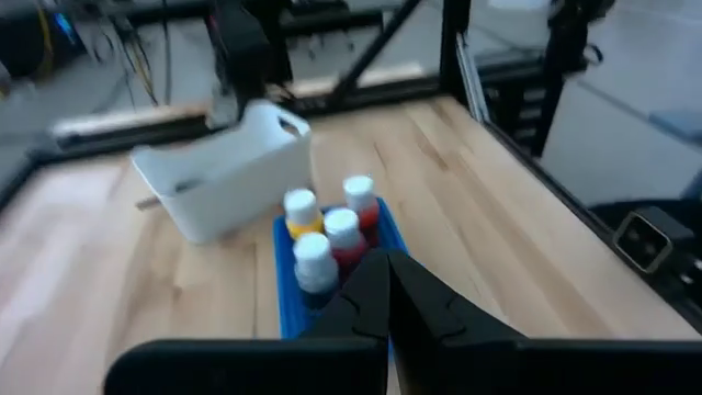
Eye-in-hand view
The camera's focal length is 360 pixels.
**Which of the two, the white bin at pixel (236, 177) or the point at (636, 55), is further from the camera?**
The point at (636, 55) is farther.

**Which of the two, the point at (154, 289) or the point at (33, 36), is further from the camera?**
The point at (33, 36) is farther.

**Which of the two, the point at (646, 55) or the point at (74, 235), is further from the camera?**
The point at (646, 55) is farther.

